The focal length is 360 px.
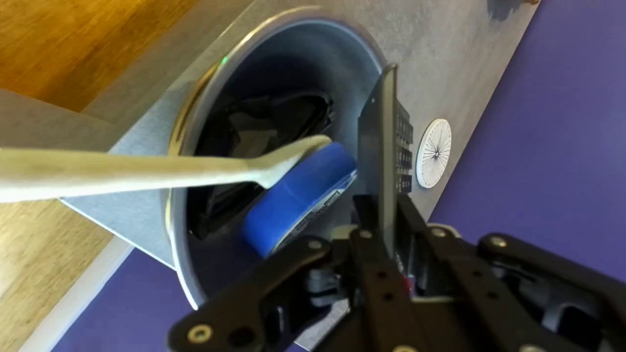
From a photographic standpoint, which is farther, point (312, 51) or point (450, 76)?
point (450, 76)

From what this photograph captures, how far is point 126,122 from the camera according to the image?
0.674 feet

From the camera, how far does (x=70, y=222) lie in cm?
87.9

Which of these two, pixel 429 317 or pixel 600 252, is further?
pixel 600 252

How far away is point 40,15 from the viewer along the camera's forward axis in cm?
73.4

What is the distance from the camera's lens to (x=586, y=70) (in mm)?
662

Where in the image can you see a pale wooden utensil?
(147, 171)

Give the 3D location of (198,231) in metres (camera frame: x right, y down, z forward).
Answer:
(-0.070, 0.033, 0.217)

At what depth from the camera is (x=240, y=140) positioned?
0.255 metres

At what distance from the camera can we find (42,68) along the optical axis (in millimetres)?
758

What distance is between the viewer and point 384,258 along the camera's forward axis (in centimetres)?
10.5

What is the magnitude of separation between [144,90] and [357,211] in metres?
0.161

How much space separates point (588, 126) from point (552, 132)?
0.170 ft

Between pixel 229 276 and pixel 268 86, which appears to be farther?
pixel 268 86

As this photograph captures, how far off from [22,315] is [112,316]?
0.207 m

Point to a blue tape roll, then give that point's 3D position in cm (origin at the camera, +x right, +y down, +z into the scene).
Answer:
(303, 195), at (-0.6, 1.0, 20.7)

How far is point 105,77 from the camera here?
85.1 cm

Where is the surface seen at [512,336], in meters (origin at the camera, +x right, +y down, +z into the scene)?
(0.040, 0.032, 0.073)

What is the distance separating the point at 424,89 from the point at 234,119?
0.314 metres
